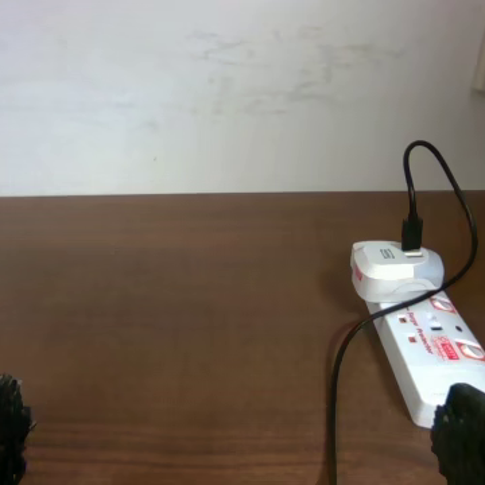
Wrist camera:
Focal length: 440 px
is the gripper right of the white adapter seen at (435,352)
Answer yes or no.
No.
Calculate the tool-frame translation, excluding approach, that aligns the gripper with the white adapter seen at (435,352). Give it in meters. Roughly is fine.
Right: 0.14 m / down: 0.13 m.
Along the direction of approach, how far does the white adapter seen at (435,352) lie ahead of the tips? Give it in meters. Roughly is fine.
0.18 m.
